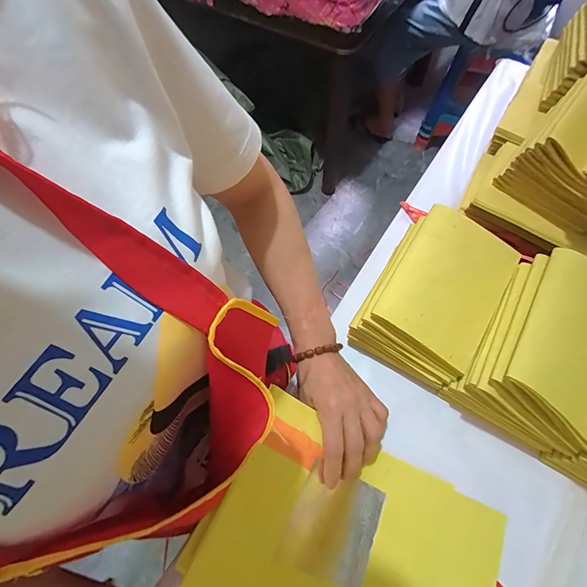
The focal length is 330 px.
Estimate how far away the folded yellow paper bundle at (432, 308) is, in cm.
38.1
